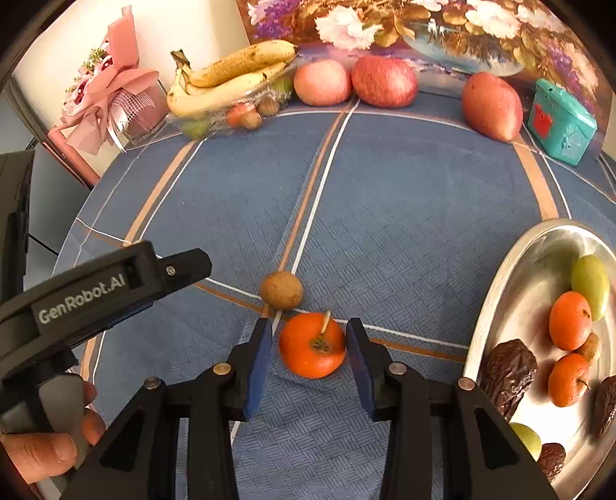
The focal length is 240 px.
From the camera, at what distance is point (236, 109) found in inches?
9.28

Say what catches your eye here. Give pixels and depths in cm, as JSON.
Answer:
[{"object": "blue cloth", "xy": [385, 215], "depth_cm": 16.0}, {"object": "metal plate", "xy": [496, 280], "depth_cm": 9.4}]

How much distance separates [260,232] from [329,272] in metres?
0.07

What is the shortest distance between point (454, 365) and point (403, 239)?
0.291ft

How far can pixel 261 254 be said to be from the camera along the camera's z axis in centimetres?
17.4

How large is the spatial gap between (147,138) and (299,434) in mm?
620

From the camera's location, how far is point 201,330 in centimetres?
16.0

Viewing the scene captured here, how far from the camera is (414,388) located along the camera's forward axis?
0.215ft

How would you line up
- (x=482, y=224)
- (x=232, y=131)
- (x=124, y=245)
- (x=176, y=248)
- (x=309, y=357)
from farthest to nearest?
(x=232, y=131) > (x=124, y=245) > (x=176, y=248) > (x=482, y=224) > (x=309, y=357)

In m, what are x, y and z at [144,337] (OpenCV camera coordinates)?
(-0.147, 0.066, 0.170)

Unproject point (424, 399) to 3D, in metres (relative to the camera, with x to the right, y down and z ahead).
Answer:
(0.038, 0.043, 0.060)

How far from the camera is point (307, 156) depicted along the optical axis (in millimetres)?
204

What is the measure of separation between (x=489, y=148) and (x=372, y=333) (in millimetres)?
211

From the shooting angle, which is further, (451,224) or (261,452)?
(451,224)

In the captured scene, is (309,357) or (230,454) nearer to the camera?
(230,454)

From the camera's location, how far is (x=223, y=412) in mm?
60

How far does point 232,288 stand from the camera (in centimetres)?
16.8

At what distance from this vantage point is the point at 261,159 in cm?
22.1
